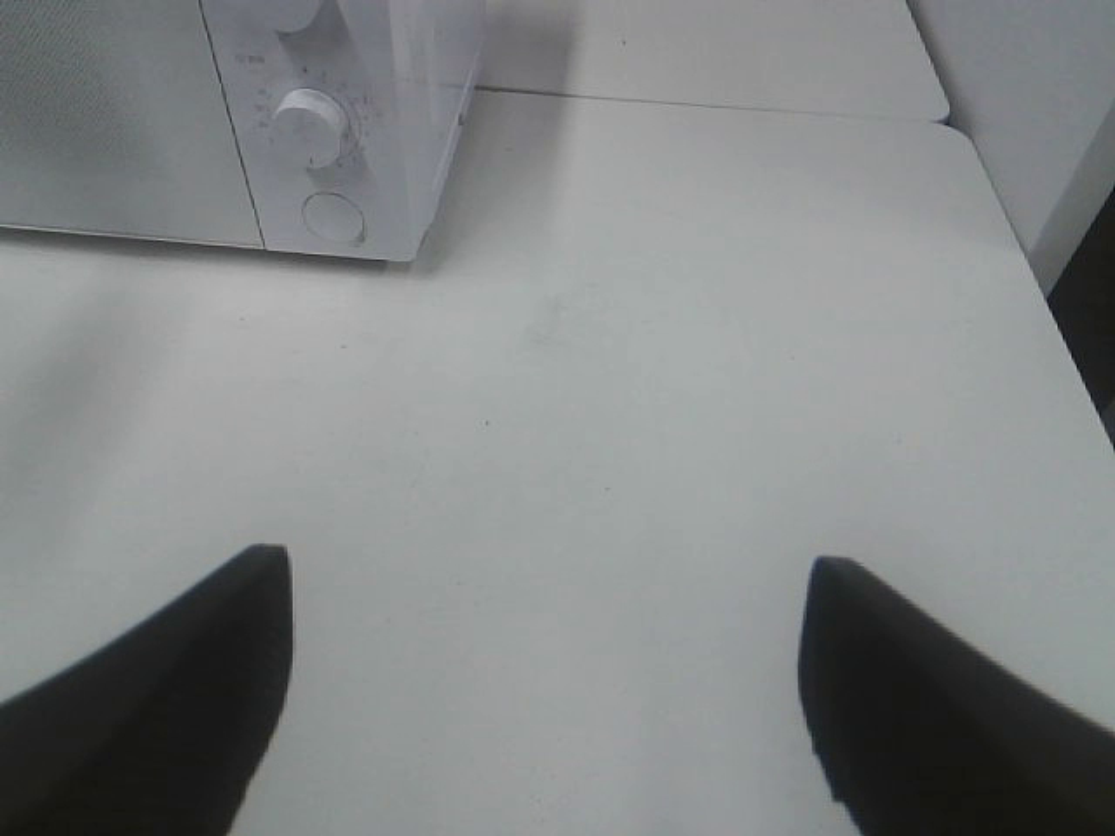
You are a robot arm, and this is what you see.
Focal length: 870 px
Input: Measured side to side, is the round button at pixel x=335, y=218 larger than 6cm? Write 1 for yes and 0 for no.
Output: 0
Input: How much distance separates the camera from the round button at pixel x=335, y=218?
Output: Around 20.1in
